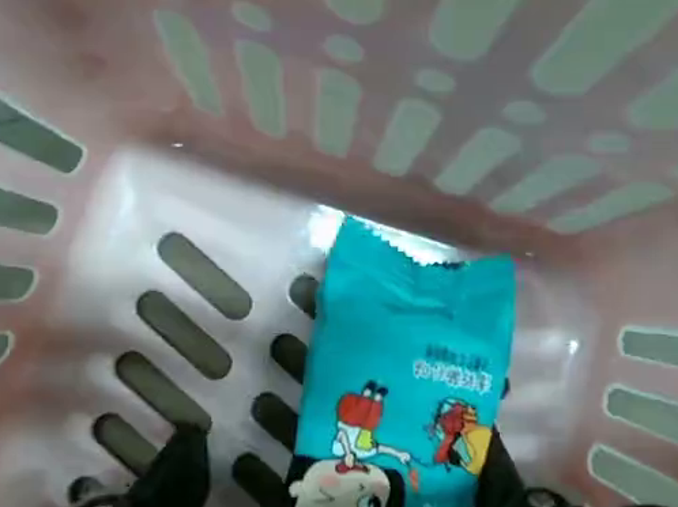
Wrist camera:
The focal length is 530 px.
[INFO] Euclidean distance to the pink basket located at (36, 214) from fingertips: 10cm
